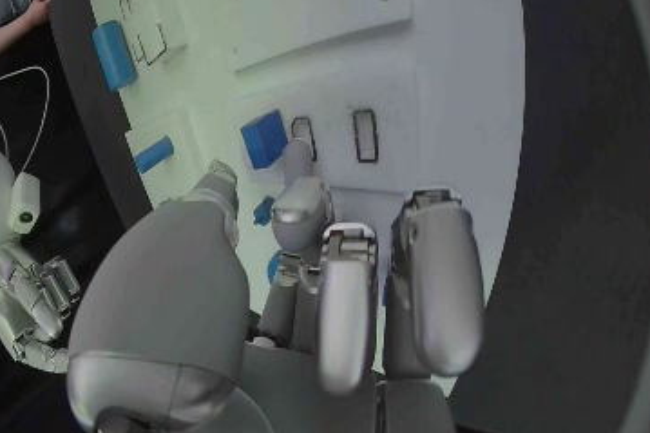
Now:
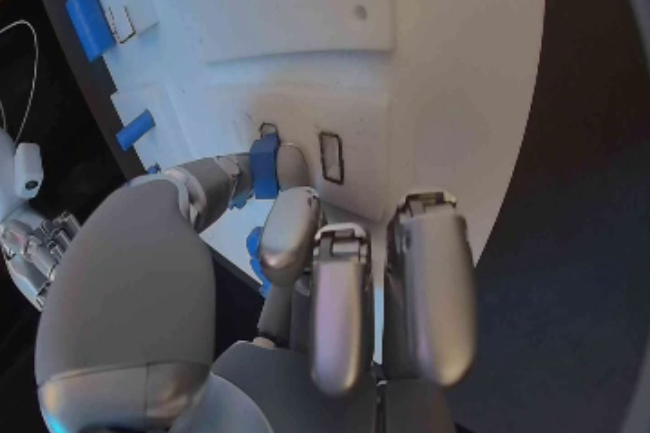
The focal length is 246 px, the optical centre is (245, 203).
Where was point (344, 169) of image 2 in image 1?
[379, 144]
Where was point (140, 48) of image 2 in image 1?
[163, 75]
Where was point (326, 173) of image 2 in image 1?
[360, 154]
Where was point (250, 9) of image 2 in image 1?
[287, 8]
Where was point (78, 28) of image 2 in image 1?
[103, 53]
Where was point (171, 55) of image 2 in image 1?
[197, 74]
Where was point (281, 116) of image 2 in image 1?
[313, 106]
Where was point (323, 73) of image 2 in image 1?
[352, 58]
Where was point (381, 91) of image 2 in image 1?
[404, 62]
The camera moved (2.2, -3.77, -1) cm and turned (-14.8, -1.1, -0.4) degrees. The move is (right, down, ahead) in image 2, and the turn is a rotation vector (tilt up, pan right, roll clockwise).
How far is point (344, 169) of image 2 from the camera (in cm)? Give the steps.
In image 1: (379, 144)
Lens distortion: too large to triangulate
Estimated depth ≈ 11.3 cm
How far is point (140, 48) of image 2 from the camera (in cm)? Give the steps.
In image 1: (163, 75)
Lens distortion: too large to triangulate
Estimated depth ≈ 19.2 cm
